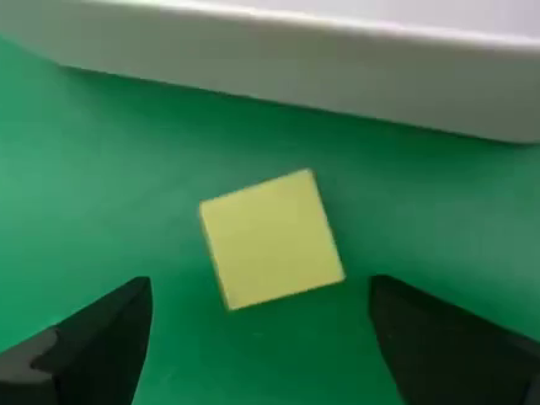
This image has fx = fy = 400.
**Question:** If I'm looking through this camera, how far away is the yellow-green block seen at (274, 254)?
**Answer:** 102 mm

**Question:** I'd like to know the width of the yellow-green block seen at (274, 254).
**Answer:** 31 mm

